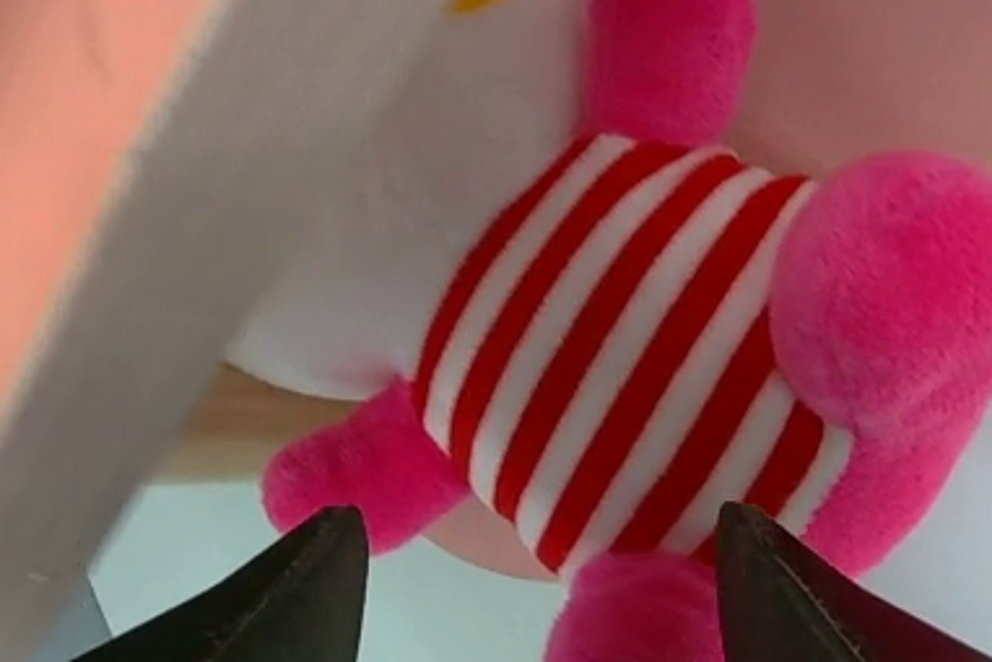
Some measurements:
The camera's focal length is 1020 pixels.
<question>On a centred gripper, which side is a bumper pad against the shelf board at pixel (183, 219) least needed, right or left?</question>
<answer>right</answer>
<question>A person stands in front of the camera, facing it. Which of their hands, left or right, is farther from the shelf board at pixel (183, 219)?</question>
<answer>left</answer>
